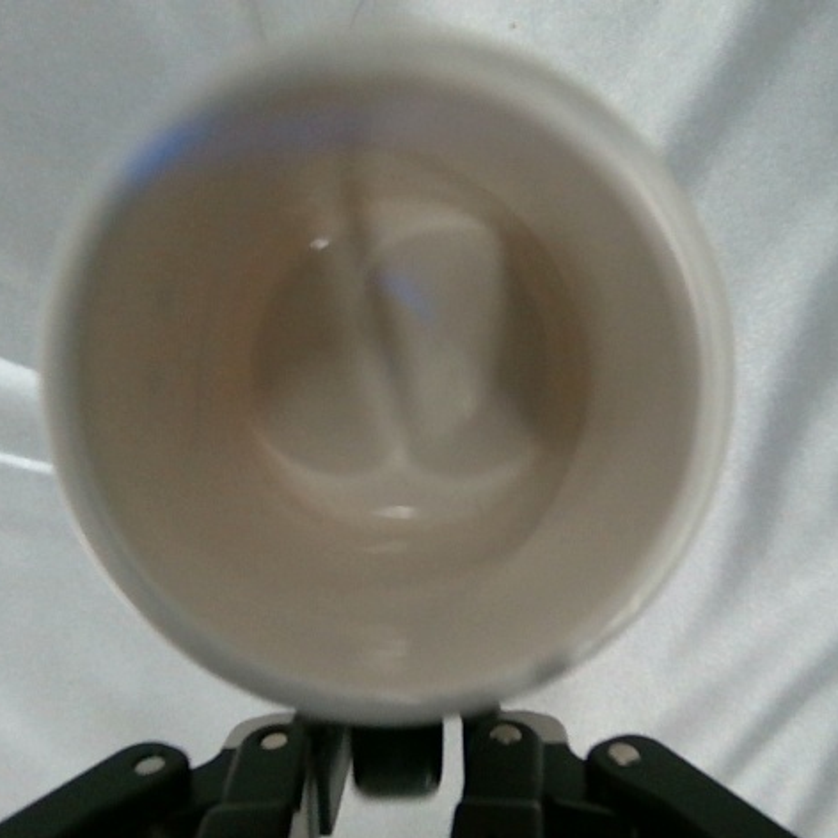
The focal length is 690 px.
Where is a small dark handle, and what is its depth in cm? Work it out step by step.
Pixel: (400, 762)
Opposite edges: (354, 765), (442, 760)
Apparent size = √((442 − 354)² + (765 − 760)²) = 88 px
Real size ≈ 1.6 cm
Distance from the camera = focal length × real size / apparent size = 690 × 1.6 / 88 = 12.5 cm
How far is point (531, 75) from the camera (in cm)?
16.6
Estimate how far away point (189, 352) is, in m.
0.127
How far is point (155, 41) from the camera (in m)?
0.167
